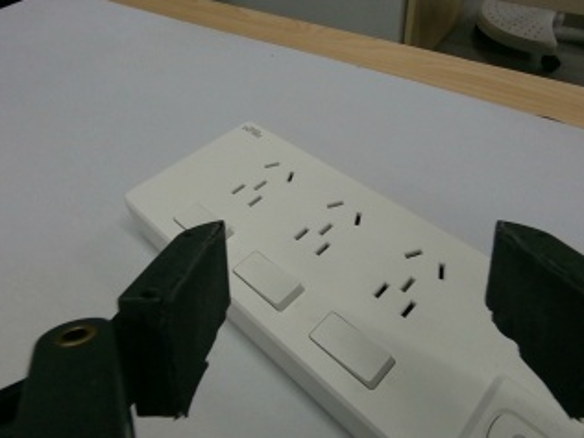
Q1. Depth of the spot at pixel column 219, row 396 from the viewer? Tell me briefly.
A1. Its depth is about 15.9 centimetres.

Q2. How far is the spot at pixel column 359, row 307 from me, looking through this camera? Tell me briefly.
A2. Its depth is about 15.2 centimetres.

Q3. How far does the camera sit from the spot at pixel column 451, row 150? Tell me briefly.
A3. Its depth is about 24.7 centimetres.

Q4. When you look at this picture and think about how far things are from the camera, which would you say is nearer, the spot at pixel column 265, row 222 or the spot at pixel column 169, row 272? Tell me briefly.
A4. The spot at pixel column 169, row 272, by the look of it.

